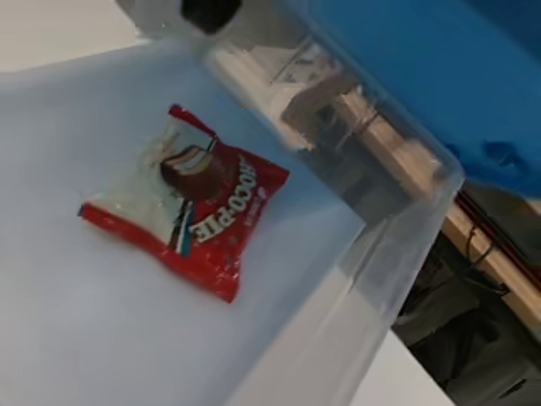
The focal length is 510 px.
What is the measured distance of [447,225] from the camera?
101.5 centimetres

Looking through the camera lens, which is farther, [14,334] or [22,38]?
[22,38]

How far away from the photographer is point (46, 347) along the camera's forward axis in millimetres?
358

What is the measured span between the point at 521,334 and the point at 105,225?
844mm

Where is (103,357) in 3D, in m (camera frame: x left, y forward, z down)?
(0.122, 0.374, 0.112)

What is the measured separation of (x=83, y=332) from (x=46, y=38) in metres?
0.368

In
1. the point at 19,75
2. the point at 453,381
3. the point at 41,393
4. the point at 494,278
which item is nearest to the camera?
the point at 41,393

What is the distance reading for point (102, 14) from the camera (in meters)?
0.672

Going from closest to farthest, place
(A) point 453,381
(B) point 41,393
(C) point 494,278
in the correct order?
(B) point 41,393, (C) point 494,278, (A) point 453,381

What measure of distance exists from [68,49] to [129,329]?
356 mm

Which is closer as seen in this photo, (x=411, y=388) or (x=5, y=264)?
(x=5, y=264)

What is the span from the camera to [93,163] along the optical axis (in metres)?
0.468

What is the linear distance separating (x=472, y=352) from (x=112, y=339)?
5.146 feet

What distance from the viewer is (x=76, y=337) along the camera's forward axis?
1.227 ft

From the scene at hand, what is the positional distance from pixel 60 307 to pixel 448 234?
0.811 meters

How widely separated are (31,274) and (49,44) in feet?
1.020

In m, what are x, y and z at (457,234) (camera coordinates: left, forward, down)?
(-0.359, 1.004, 0.061)

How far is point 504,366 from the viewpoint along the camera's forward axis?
1.568 m

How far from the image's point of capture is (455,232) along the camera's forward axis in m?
1.006

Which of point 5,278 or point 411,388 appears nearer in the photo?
point 5,278

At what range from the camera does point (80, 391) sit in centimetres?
35.1

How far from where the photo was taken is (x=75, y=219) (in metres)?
0.431

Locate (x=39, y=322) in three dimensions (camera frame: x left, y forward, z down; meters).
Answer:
(0.165, 0.367, 0.085)
